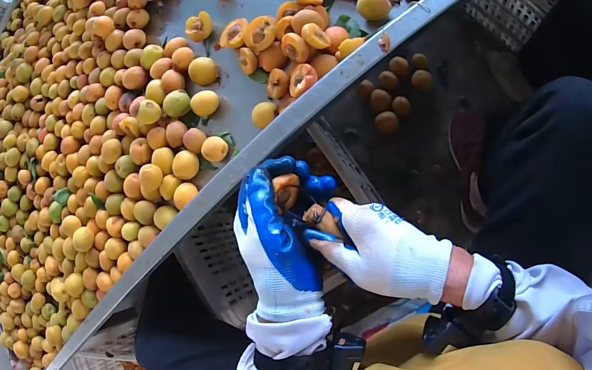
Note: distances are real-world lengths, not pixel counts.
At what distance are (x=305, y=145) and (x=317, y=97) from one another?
42.2cm

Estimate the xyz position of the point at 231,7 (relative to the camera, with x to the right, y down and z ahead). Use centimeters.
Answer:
(-9.3, -27.5, 47.1)

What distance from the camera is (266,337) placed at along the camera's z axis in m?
0.29

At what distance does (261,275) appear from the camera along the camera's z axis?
0.29 metres

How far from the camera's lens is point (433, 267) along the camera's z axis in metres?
0.27

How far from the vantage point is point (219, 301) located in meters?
0.63

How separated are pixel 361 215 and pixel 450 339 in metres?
0.14

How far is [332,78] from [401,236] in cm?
18.3

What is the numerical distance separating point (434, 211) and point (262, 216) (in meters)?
0.56

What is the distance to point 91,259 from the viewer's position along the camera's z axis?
0.51 meters

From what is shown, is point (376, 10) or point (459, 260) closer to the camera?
point (459, 260)

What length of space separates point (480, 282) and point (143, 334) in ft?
1.67

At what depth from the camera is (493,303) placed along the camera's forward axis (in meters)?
0.25

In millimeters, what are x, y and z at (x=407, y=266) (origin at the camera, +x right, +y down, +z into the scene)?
(94, 65, 274)

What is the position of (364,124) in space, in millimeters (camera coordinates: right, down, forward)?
(159, -143, 786)

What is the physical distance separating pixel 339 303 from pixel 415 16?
2.190 ft

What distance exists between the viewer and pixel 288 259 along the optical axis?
296 mm

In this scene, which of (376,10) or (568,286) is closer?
(568,286)

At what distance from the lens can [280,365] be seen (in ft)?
0.96

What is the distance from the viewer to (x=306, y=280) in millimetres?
305
